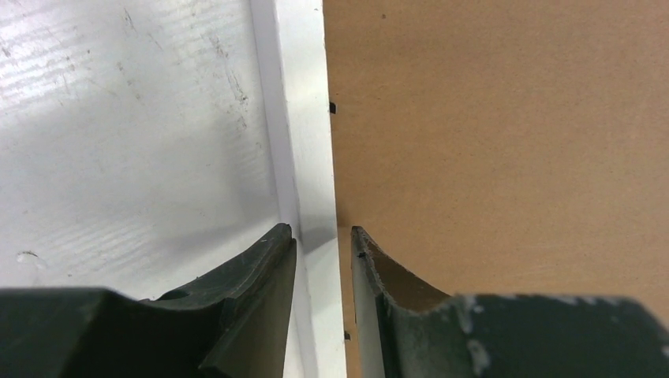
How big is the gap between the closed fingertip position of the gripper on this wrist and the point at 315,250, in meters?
0.012

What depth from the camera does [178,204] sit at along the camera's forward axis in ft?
0.466

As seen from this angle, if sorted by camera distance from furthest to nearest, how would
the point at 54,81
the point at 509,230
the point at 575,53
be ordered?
the point at 509,230, the point at 575,53, the point at 54,81

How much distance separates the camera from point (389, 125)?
152mm

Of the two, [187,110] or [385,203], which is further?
[385,203]

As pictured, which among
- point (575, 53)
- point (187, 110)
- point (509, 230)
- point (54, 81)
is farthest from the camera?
point (509, 230)

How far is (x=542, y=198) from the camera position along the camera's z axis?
0.191 metres

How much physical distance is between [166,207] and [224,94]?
5.2 cm

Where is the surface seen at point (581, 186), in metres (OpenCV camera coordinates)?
(0.145, -0.004, 0.196)

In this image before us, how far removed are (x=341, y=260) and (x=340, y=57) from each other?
0.097 m

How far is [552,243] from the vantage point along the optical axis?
8.15 inches

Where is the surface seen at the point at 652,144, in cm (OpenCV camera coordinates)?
(19.2, -2.9, 20.3)

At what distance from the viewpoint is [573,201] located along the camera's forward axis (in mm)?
199

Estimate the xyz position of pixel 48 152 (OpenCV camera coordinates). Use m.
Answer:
(-0.096, -0.014, 0.114)

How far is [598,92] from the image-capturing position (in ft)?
0.578

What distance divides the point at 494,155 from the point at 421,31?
0.238 ft

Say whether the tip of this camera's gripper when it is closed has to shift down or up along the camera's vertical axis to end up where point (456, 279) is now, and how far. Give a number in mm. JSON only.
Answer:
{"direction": "down", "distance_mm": 33}

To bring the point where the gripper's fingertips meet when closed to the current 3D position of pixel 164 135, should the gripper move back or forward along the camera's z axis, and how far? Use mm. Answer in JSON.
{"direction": "back", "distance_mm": 19}

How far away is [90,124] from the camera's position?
4.61 inches

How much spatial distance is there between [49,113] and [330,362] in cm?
16.8

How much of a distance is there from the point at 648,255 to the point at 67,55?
0.357 m

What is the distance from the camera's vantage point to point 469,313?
1.25 inches

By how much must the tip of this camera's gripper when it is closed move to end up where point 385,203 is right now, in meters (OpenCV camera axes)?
(0.031, -0.012, 0.019)

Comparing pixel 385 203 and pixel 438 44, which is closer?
pixel 438 44

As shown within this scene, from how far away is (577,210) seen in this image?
203 mm

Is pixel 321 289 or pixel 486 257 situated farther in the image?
pixel 486 257

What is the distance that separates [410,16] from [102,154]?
0.427ft
